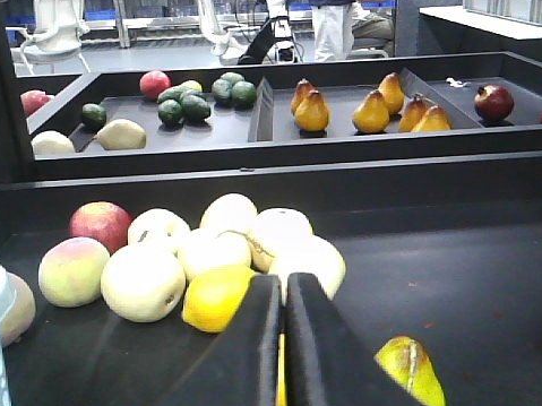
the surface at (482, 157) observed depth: 0.809m
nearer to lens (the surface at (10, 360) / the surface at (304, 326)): The surface at (304, 326)
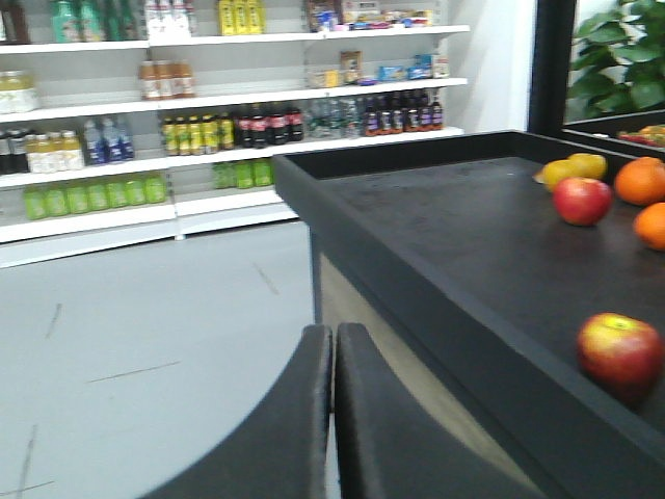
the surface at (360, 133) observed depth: 3.100m
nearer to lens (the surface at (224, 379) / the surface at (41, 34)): The surface at (224, 379)
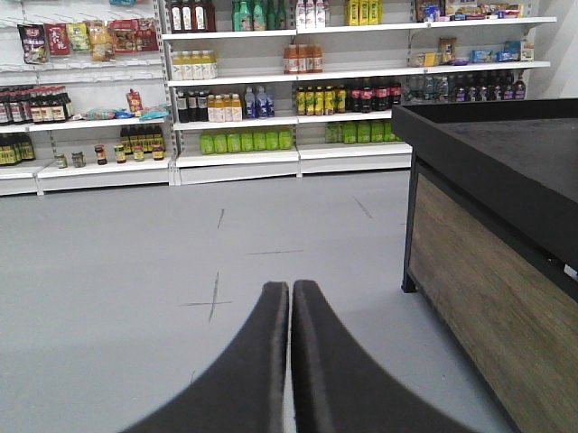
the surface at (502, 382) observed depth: 1.099m
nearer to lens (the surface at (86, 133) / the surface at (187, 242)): The surface at (187, 242)
